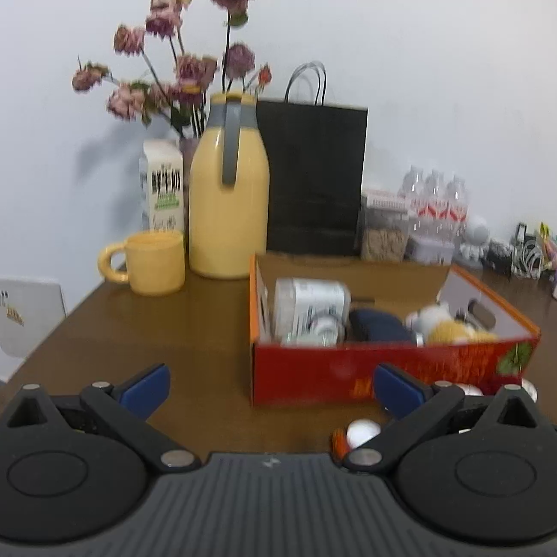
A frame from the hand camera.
To get the yellow mug centred in the shot as soon as possible, should the camera turn left or right?
Answer: Left.
Where should a robot be, left or right of the milk carton near column 161, row 165, to push it away from the side edge of the picture it's nearest?
Answer: Left.
